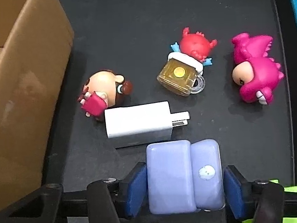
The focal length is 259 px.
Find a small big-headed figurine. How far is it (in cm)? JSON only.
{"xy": [104, 89], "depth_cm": 19.0}
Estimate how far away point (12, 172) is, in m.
0.130
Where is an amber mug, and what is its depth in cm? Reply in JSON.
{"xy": [183, 72], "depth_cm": 21.4}
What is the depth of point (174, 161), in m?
0.134
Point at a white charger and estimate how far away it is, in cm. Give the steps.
Position in the image: (138, 124)
Edge pixels: (105, 129), (189, 118)
Size in pixels = √((189 - 105)² + (129 - 118)²) = 85 px
Physical size ≈ 6.4 cm
Depth = focal length · physical size / size in pixels = 259 · 6.4 / 85 = 19.5 cm
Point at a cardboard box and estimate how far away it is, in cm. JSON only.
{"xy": [16, 72], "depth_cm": 12.9}
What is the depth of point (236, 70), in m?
0.223
